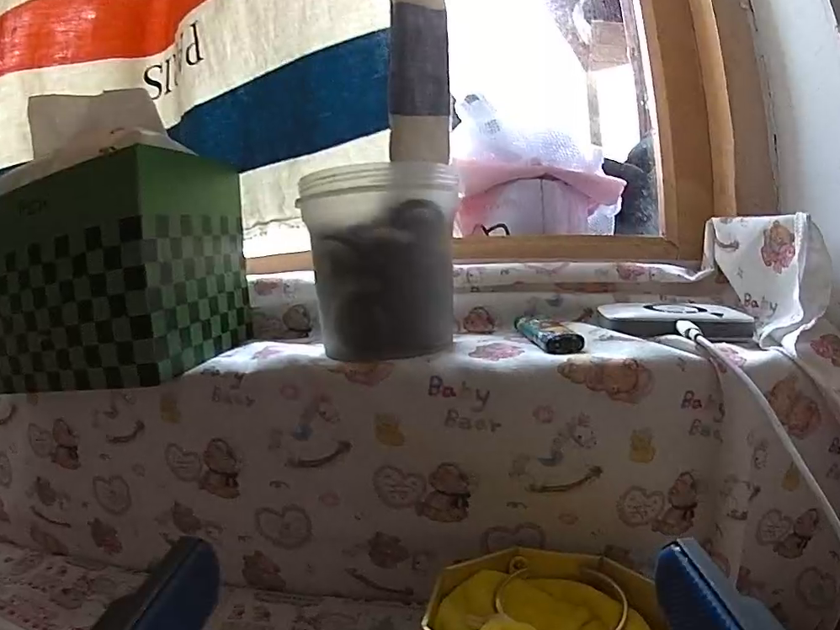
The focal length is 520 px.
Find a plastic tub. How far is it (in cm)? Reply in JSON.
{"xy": [380, 224], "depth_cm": 26.0}
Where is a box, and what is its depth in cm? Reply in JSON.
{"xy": [108, 269], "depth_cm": 23.4}
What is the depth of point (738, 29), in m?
0.289
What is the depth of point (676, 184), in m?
0.373
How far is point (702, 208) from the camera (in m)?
0.373
